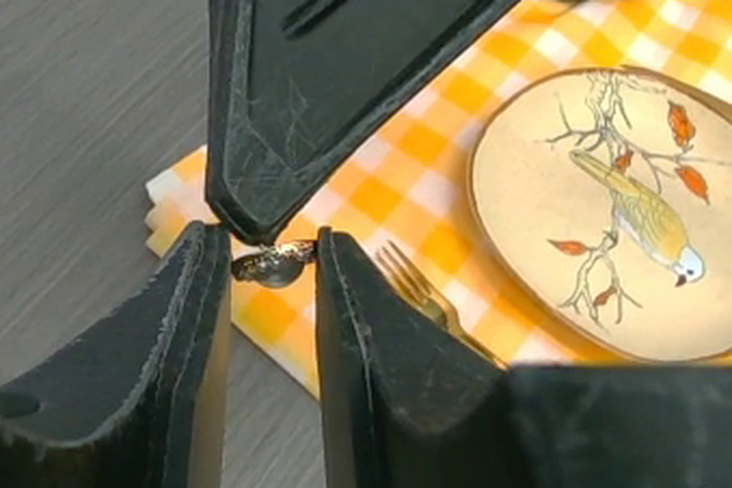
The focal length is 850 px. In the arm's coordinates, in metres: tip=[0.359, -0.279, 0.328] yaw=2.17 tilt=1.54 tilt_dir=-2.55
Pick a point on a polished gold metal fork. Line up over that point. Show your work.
Polished gold metal fork: pixel (413, 277)
Spot straight below the gripper: (270, 244)
Gap right in the image ~ 0.086 m
Gap up in the image ~ 0.157 m, ignoring height (the point only appears below the landing spot because of the viewpoint)
Image right, in the arm's axes = (cos(yaw), sin(yaw)) = (cos(2.17), sin(2.17)) = (-0.564, 0.826)
Image up, in the arm's axes = (-sin(yaw), cos(yaw)) = (-0.826, -0.564)
Move = gap right * image right + gap up * image up = 0.086 * (-0.564, 0.826) + 0.157 * (-0.826, -0.564) = (-0.178, -0.018) m
Goal = tip + move = (0.359, -0.279) + (-0.178, -0.018) = (0.181, -0.297) m
Distance to move = sqrt((-0.178)**2 + (-0.018)**2) = 0.179 m
Lined up to begin with (within 0.02 m)? 0.179 >= 0.02, so no
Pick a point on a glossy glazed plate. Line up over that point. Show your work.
Glossy glazed plate: pixel (629, 206)
Spot straight below the gripper: (270, 244)
Gap right in the image ~ 0.220 m
Gap up in the image ~ 0.203 m
Image right, in the arm's axes = (cos(yaw), sin(yaw)) = (cos(2.17), sin(2.17)) = (-0.564, 0.826)
Image up, in the arm's axes = (-sin(yaw), cos(yaw)) = (-0.826, -0.564)
Move = gap right * image right + gap up * image up = 0.220 * (-0.564, 0.826) + 0.203 * (-0.826, -0.564) = (-0.292, 0.067) m
Goal = tip + move = (0.359, -0.279) + (-0.292, 0.067) = (0.067, -0.212) m
Distance to move = sqrt((-0.292)**2 + 0.067**2) = 0.300 m
Lined up to begin with (within 0.02 m)? 0.300 >= 0.02, so no
